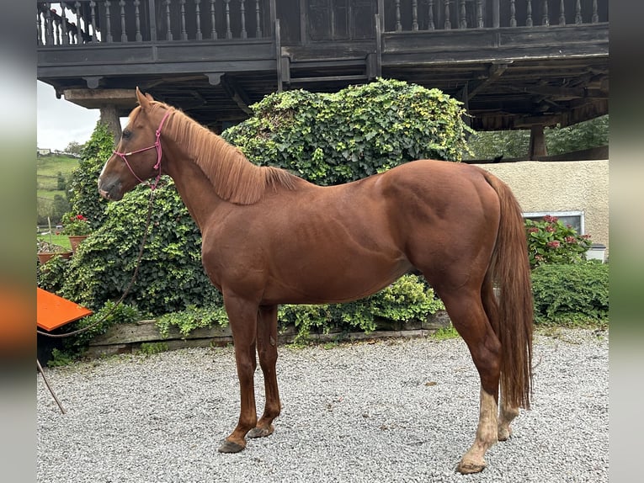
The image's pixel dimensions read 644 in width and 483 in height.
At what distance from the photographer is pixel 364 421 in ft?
10.9

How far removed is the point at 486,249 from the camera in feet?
8.50

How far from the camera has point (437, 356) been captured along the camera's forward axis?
489 cm

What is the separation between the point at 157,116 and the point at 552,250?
609 centimetres

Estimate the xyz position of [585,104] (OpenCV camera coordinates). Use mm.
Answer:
(6286, -3263, 10400)

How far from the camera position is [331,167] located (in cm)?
549

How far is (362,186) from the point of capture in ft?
9.30

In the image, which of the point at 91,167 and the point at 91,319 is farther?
the point at 91,167

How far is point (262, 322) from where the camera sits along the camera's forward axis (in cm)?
321

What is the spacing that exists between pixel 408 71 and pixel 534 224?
3.33 m

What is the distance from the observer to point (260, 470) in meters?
2.69

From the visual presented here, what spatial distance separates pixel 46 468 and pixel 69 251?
4276 millimetres

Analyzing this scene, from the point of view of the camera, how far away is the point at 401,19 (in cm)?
809

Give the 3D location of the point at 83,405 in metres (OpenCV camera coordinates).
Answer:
(-2.16, 1.49, 3.96)

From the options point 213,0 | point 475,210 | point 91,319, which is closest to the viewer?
point 475,210

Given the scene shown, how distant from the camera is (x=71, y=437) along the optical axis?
3.29 m

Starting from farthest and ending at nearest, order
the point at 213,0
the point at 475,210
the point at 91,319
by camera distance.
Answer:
1. the point at 213,0
2. the point at 91,319
3. the point at 475,210

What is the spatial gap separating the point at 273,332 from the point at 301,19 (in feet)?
19.2

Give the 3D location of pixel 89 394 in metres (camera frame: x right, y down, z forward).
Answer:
(-2.25, 1.48, 4.22)

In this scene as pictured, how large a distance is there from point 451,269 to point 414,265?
250 millimetres

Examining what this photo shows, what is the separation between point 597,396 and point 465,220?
238cm

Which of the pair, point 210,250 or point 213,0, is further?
point 213,0

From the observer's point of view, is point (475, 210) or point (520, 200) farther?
point (520, 200)
